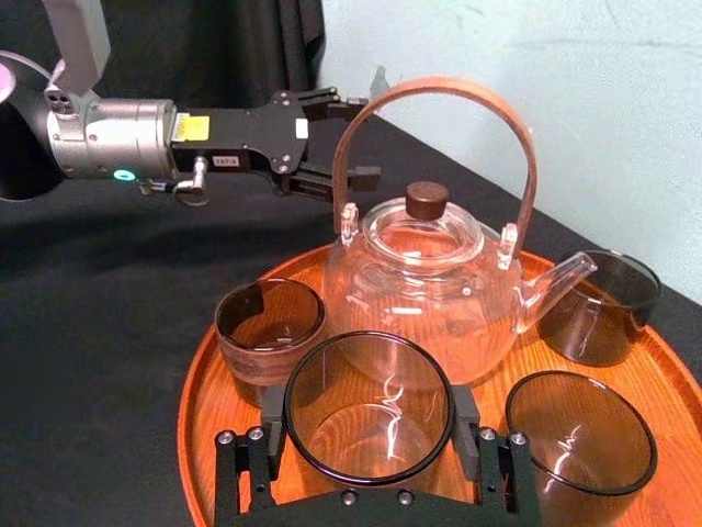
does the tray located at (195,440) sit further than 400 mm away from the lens no
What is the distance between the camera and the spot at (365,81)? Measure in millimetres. Estimated at 820 mm.
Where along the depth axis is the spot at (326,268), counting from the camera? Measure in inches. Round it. Depth: 12 in.
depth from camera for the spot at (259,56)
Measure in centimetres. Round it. That's 94 cm.
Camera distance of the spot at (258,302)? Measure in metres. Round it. Around 0.31 m.
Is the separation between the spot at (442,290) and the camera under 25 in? yes
